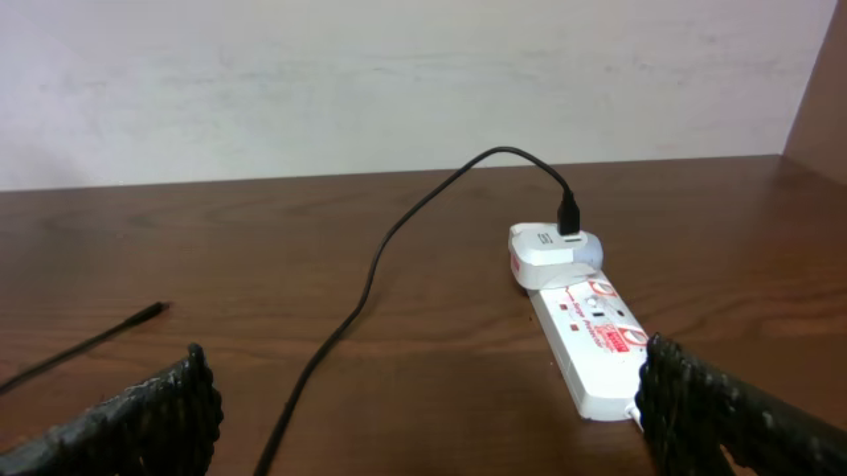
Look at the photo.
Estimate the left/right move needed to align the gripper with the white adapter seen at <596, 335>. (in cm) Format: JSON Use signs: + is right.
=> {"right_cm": 12.1}
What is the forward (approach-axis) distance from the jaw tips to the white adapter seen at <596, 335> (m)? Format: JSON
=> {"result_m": 0.170}
